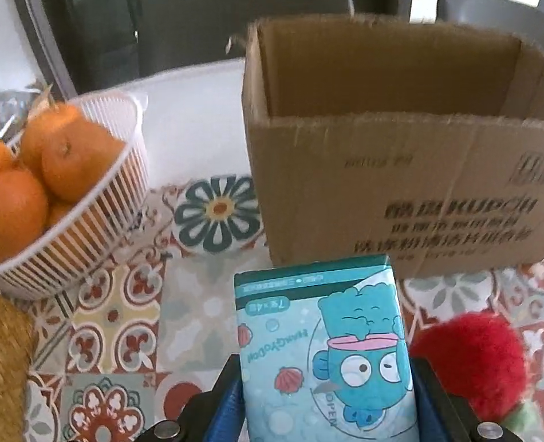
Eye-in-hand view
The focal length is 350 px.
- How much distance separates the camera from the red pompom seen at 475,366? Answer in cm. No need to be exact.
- Approximately 14 centimetres.
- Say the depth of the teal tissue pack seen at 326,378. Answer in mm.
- 92 millimetres, roughly.
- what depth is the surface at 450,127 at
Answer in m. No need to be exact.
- Depth: 0.14 metres.
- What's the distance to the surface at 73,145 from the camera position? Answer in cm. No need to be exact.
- I'd say 24 centimetres.
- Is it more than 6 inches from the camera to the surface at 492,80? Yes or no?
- yes
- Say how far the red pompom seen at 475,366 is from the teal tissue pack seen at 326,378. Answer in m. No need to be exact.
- They're about 0.10 metres apart.
